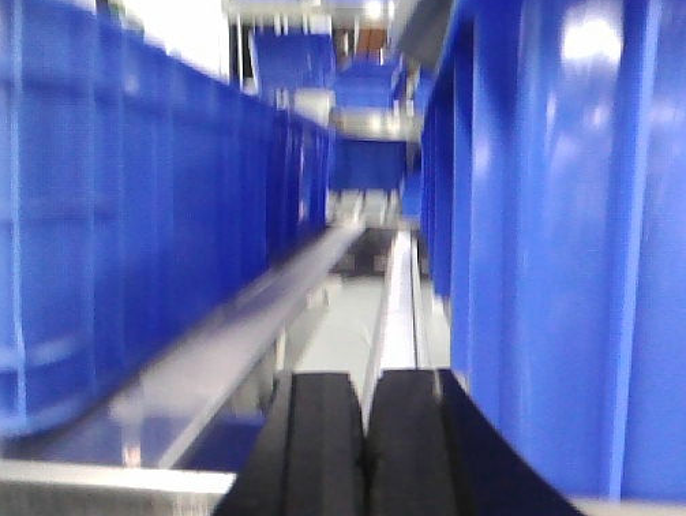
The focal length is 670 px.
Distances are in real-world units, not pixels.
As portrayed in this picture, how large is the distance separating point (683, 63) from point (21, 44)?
197mm

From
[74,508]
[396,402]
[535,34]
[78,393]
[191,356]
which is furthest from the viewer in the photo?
[191,356]

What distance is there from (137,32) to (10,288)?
12.1cm

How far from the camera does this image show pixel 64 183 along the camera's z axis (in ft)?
0.81

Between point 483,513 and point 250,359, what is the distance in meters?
0.35

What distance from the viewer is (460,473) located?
0.08 m

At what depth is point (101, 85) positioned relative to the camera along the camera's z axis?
0.26 m

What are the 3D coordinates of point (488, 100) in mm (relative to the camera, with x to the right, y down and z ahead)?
(44, -48, 201)

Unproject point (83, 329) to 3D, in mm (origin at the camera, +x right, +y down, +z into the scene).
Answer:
(-101, 28, 268)

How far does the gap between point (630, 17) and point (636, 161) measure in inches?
1.38

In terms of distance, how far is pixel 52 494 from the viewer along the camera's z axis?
220 millimetres

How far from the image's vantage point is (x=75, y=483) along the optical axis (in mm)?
212

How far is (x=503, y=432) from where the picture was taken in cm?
22.1

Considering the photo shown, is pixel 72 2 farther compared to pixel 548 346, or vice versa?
pixel 72 2

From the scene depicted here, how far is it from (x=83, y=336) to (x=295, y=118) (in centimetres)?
44.4

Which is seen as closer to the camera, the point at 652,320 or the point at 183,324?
the point at 652,320

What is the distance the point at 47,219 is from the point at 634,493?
0.684 ft

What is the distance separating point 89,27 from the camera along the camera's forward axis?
0.24m

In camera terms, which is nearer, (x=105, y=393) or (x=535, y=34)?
(x=535, y=34)

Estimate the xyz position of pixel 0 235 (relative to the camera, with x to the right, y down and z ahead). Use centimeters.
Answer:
(-11.5, -0.8, 22.9)

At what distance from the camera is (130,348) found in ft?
1.02

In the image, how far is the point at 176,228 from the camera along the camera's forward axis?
0.36 metres

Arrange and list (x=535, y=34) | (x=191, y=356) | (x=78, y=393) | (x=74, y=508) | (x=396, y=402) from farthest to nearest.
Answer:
(x=191, y=356), (x=78, y=393), (x=74, y=508), (x=535, y=34), (x=396, y=402)
